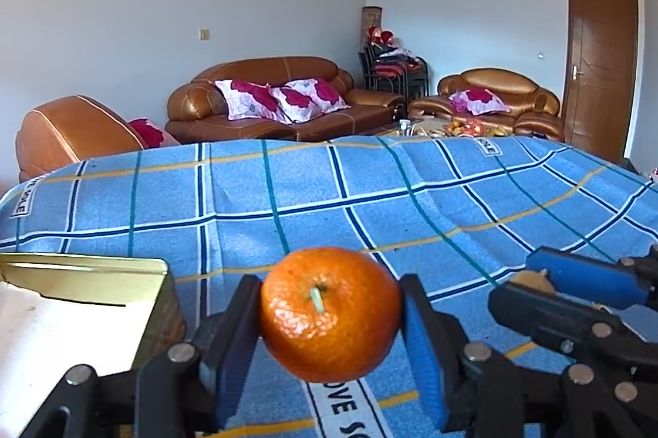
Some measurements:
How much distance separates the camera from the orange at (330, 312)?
9.4 cm
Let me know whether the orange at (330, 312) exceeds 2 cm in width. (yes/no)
yes
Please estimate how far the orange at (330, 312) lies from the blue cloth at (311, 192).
29.8 cm
